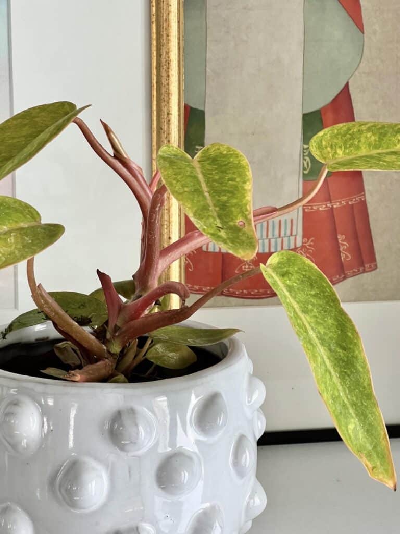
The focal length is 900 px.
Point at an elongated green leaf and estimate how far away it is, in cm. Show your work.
Pixel: (334, 358)
Opposite edges: (285, 251), (392, 488)
Apparent size = √((392 - 285)² + (488 - 251)²) = 260 px
Actual size ≈ 13.0 cm
Distance = focal length × actual size / apparent size = 900 × 13.0 / 260 = 45.0 cm
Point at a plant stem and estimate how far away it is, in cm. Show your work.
Pixel: (258, 218)
Opposite edges: (160, 260), (325, 178)
Apparent size = √((325 - 160)² + (260 - 178)²) = 184 px
Actual size ≈ 10.9 cm
Distance = focal length × actual size / apparent size = 900 × 10.9 / 184 = 53.3 cm
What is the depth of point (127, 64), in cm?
70.9
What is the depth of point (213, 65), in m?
0.72
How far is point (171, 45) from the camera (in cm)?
70.3
